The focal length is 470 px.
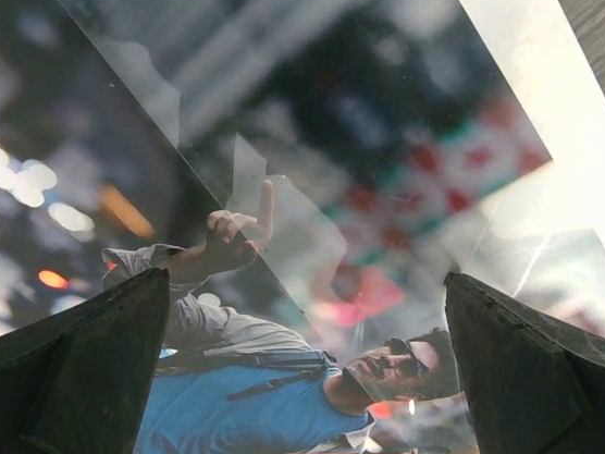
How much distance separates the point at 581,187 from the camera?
0.127 metres

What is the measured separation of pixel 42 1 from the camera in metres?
0.110

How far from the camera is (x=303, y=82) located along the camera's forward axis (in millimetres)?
117

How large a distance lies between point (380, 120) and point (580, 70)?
0.049 meters

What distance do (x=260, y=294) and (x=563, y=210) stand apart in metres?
0.098

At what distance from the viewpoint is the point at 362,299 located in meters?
0.159

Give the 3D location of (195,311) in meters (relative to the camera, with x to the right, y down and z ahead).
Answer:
(-0.038, 0.030, 0.169)

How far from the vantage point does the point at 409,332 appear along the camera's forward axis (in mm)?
166

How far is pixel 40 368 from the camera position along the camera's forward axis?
3.18 inches

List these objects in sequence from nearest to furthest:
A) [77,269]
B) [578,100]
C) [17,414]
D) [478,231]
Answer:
1. [17,414]
2. [578,100]
3. [478,231]
4. [77,269]

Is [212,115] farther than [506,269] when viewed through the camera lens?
No

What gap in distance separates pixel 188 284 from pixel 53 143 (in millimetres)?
60

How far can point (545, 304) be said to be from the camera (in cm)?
15.3

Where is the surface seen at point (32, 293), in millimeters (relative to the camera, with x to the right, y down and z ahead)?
(-97, 24, 170)

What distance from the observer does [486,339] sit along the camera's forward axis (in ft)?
0.369

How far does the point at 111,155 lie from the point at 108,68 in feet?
0.083

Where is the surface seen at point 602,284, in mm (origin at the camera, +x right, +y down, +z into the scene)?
(95, 18, 146)

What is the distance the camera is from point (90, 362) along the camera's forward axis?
0.099 m

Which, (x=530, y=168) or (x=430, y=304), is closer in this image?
(x=530, y=168)

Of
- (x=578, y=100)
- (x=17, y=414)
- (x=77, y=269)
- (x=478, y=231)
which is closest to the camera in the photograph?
(x=17, y=414)

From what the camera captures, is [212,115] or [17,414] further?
[212,115]

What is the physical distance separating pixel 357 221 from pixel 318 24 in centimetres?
5.7

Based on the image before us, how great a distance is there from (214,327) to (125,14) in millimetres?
107
